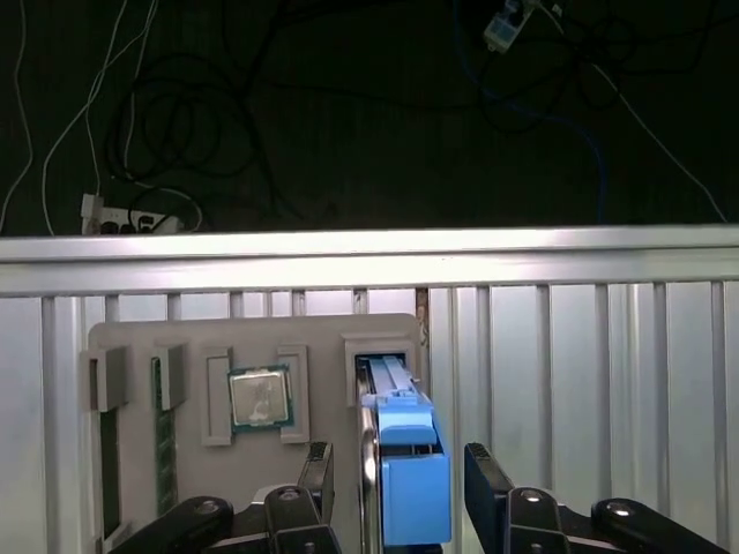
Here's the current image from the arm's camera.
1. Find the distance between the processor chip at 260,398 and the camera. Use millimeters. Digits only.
272
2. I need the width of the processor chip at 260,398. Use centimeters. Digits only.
3.7
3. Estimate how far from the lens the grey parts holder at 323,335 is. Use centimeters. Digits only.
28.6
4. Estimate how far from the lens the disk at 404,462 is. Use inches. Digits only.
5.4
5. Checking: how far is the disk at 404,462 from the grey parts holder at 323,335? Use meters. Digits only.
0.156
